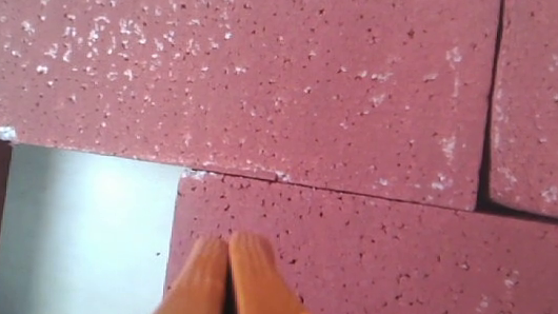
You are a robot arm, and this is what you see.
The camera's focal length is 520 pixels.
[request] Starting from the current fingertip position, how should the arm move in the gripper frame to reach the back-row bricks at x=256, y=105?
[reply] right 1.1 centimetres, up 1.2 centimetres and forward 9.5 centimetres
